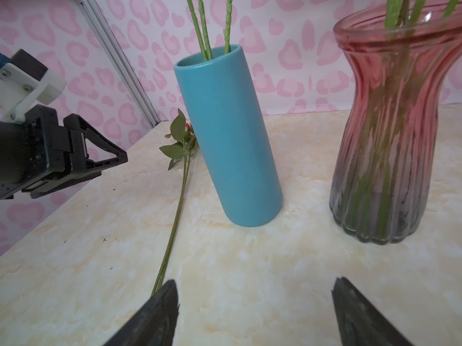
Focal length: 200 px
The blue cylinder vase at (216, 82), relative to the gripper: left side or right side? Left.
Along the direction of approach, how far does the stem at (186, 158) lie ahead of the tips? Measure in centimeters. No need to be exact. Close to 38 centimeters.
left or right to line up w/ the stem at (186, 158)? Left, that's it.
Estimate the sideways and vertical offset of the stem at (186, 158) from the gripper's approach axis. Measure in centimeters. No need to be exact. The gripper should go 16 centimeters left and 9 centimeters down.
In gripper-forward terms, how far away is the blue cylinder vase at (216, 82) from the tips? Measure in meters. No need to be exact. About 0.14 meters.
